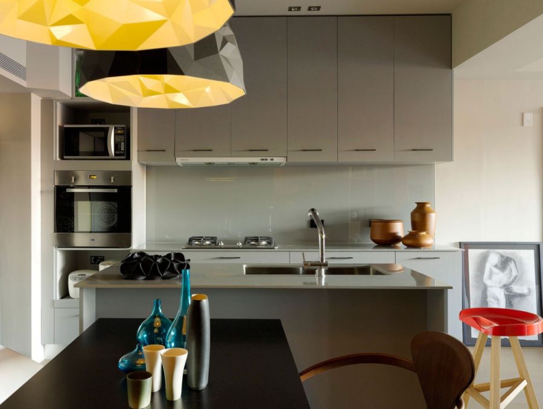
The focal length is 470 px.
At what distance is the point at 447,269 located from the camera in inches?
142

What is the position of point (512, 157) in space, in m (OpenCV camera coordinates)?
(2.22, -0.44, 4.29)

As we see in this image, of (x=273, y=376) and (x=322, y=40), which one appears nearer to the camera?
(x=273, y=376)

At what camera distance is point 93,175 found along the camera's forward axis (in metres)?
3.68

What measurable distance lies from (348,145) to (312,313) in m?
1.91

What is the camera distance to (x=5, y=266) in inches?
141

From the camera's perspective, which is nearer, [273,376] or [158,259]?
[273,376]

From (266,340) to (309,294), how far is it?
59cm

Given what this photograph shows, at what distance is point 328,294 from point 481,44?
228 centimetres

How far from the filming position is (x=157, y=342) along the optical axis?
143 cm

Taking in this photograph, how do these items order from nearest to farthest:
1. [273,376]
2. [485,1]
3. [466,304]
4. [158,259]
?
[273,376], [158,259], [485,1], [466,304]

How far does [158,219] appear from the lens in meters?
4.20

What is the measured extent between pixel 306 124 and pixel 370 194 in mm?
929

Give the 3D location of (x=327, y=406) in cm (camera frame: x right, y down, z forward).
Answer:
(27, 97, 222)

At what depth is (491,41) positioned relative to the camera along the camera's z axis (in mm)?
3184

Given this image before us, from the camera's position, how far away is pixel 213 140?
3807mm

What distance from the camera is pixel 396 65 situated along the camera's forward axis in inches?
150

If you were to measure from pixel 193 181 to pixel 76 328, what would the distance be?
1548 millimetres

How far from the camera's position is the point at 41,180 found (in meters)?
3.69

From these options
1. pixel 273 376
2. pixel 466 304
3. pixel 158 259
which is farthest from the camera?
pixel 466 304

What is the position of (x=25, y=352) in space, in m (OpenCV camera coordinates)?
(-1.88, 1.13, 3.56)

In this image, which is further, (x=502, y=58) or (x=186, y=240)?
(x=186, y=240)

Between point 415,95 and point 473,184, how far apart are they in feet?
3.58
